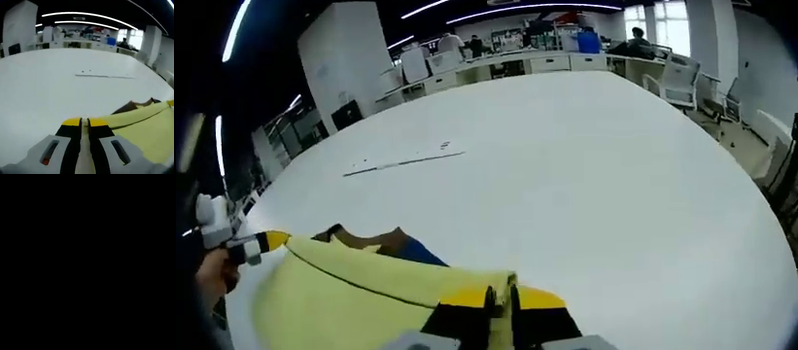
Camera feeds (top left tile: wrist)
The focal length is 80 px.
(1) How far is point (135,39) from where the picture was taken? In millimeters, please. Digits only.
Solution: 3794
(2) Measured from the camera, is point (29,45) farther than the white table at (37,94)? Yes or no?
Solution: yes
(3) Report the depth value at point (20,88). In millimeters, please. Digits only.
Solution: 186
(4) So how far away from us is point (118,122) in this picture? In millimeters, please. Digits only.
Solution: 130
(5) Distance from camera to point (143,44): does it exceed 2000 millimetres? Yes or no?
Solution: yes
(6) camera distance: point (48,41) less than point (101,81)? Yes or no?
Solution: no
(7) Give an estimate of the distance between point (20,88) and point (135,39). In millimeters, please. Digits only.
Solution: 6015
